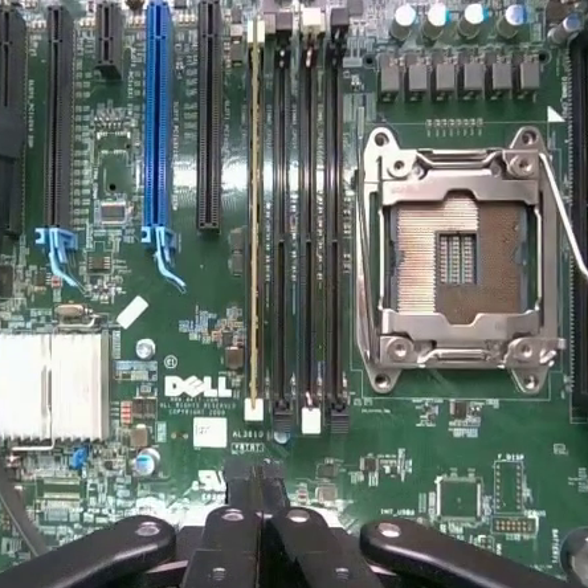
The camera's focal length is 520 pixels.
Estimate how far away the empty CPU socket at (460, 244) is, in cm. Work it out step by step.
Real size: about 8.3 cm
Opposite edges: (460, 150), (460, 368)
Size in pixels = 368 - 150 = 218 px
Distance from the camera = focal length * real size / size in pixels = 520 * 8.3 / 218 = 19.8 cm
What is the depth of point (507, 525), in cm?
19.8
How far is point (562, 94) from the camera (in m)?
0.20
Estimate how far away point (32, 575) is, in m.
0.09
